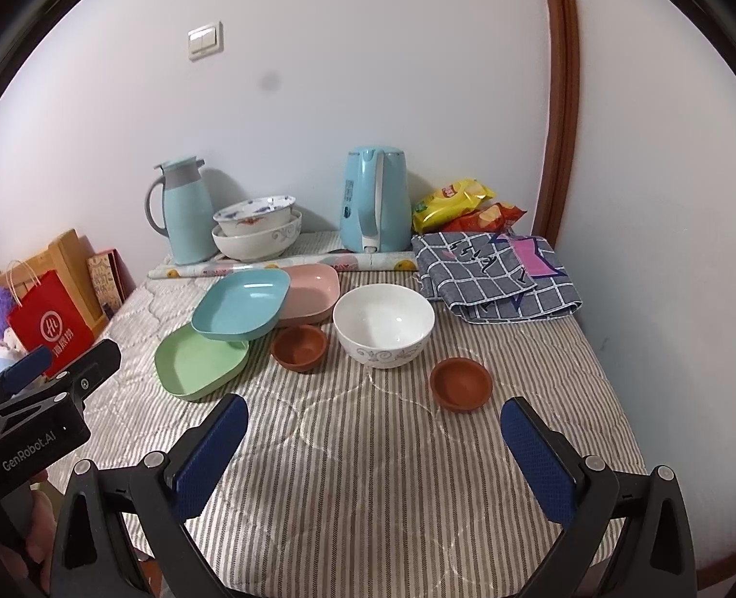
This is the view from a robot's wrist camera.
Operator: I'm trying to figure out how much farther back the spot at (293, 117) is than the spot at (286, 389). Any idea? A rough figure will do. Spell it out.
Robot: twenty-one centimetres
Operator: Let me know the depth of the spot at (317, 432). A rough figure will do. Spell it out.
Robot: twenty-nine centimetres
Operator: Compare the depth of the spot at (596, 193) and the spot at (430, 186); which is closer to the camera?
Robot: the spot at (596, 193)
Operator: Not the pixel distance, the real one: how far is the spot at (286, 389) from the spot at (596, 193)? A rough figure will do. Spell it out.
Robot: sixty-seven centimetres
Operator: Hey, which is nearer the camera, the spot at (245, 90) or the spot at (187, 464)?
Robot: the spot at (187, 464)
